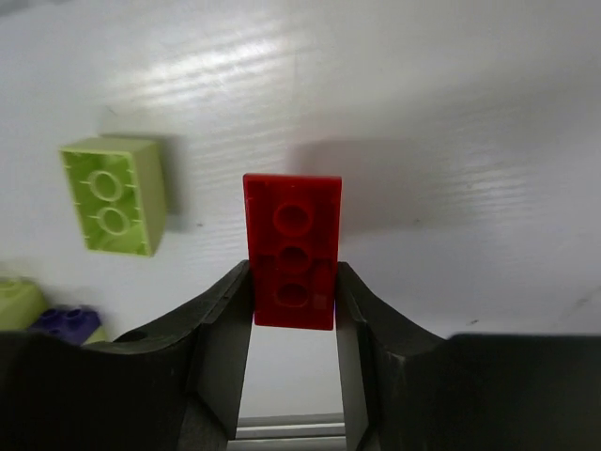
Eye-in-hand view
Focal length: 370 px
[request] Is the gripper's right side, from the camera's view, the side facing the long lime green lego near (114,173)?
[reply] no
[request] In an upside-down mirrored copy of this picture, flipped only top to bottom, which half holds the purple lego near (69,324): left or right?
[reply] left
